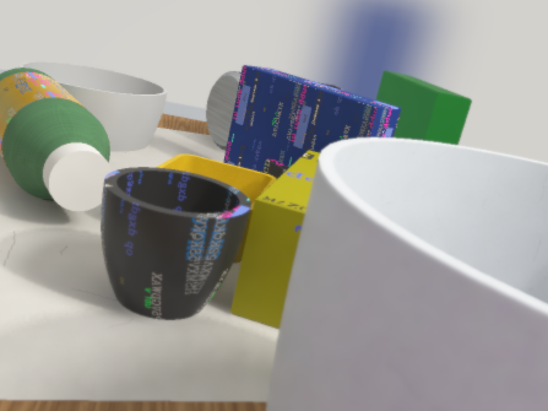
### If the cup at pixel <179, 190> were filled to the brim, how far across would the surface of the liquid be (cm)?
4.8

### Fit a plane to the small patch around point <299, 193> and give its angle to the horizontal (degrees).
0

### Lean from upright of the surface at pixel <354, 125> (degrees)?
0

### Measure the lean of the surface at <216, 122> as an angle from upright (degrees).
0

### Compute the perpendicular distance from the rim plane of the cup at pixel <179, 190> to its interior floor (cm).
4.2

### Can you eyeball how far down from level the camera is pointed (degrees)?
17

